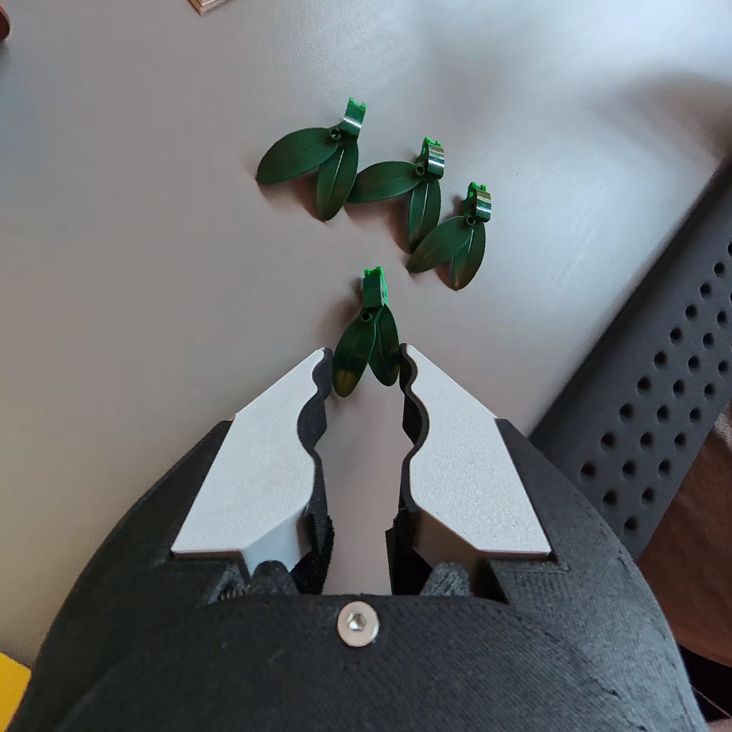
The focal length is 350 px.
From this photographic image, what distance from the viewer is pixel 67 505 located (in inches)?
4.77

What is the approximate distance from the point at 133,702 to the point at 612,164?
0.313 m

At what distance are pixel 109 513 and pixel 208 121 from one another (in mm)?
155

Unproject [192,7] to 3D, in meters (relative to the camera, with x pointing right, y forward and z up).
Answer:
(-0.068, 0.145, 0.140)

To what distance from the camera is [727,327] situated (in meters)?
0.229

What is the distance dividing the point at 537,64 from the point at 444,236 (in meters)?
0.133

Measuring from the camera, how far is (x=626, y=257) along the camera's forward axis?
0.751 ft

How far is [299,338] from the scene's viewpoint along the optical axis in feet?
0.502

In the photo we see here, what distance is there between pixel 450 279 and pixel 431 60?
109 millimetres

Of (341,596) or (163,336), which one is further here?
(163,336)

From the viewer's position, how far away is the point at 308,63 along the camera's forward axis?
160 millimetres

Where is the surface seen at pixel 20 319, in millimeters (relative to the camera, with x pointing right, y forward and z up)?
(-117, 120, 15)

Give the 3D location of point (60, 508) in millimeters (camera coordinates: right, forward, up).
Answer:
(-106, 120, -50)

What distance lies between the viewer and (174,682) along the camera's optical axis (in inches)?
1.69

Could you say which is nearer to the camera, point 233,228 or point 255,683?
point 255,683

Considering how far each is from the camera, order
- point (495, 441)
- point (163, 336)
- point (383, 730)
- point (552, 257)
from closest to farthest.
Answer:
point (383, 730) < point (495, 441) < point (163, 336) < point (552, 257)

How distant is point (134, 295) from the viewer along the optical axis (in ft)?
0.434

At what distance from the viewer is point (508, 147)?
198 mm

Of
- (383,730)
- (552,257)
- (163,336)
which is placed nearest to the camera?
(383,730)

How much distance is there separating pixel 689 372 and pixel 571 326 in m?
0.083

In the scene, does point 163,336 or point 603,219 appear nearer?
point 163,336

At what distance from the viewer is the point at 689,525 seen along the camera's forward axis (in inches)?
10.43
